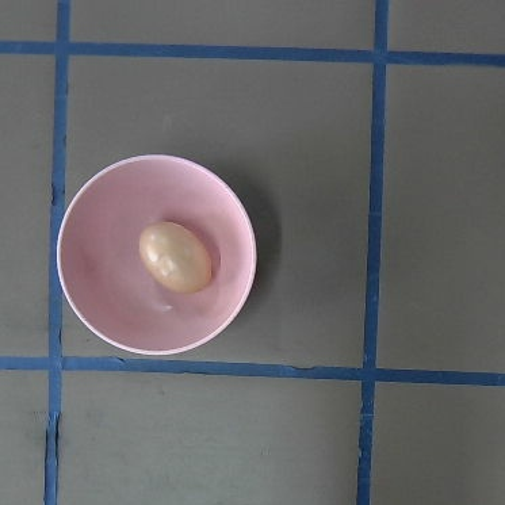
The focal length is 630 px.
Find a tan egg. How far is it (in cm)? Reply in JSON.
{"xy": [173, 253], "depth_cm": 45.5}
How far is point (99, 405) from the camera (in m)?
0.480
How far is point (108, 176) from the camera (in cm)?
42.2
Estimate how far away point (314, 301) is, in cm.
47.4
